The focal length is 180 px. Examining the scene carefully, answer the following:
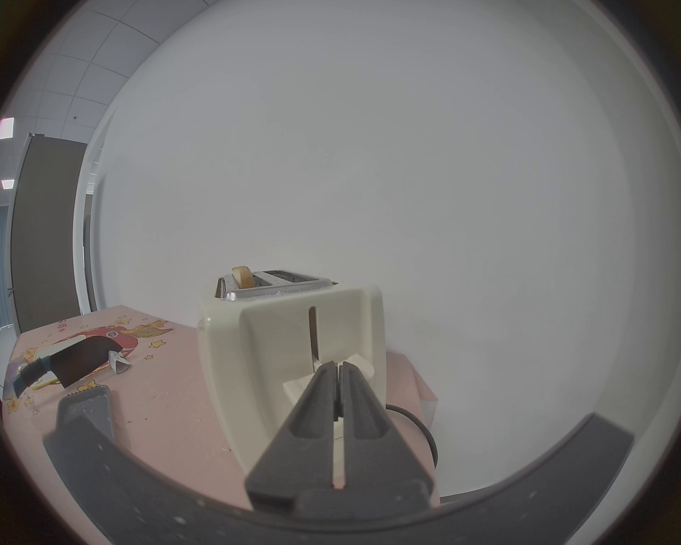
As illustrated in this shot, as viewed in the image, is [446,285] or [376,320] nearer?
[376,320]

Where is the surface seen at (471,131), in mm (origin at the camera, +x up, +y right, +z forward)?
(273, 256, 251)

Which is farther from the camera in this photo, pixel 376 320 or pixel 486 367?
pixel 486 367

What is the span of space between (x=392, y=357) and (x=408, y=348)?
0.034m

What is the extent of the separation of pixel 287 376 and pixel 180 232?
51.9 centimetres

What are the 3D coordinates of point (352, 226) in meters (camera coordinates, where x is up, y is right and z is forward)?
(0.079, 0.021, 0.313)

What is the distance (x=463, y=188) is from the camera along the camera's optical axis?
0.274 meters

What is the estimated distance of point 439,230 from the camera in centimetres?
29.1

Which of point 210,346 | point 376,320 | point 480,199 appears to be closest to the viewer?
point 210,346

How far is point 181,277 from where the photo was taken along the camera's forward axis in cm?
40.3

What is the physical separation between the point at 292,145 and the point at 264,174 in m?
0.082

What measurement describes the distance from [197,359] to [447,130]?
2.117 ft

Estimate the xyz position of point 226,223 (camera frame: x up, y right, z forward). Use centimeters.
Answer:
(10.5, -24.9, 35.6)

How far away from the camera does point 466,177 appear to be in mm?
269

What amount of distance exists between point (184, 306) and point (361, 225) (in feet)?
1.685

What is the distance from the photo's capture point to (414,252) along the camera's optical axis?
0.303 m

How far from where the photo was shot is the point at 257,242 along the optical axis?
0.346 m

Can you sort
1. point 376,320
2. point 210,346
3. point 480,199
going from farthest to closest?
point 480,199 → point 376,320 → point 210,346

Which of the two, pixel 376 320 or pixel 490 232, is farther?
pixel 490 232

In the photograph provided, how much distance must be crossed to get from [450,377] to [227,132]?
2.470 ft

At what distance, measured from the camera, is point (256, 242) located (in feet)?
1.138

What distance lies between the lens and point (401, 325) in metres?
0.323

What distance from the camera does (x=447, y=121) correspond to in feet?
0.846
